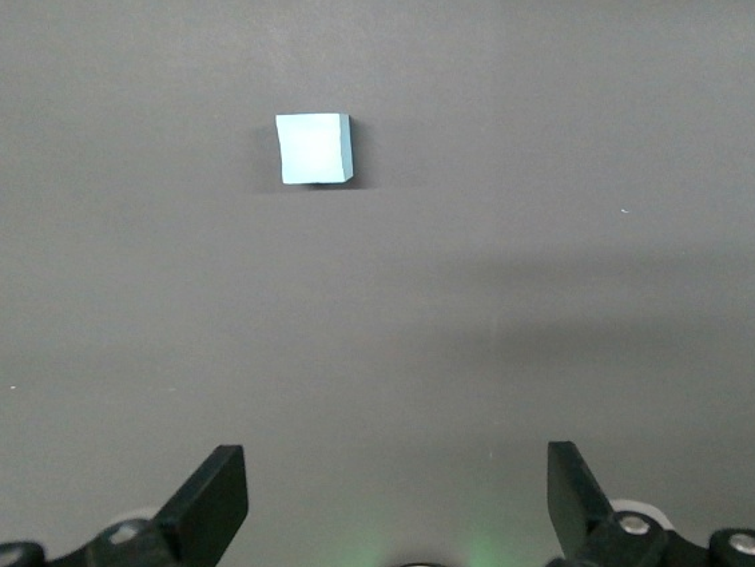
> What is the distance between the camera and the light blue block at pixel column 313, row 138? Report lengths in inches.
18.8 inches
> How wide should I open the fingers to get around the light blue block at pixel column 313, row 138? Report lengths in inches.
2.5 inches
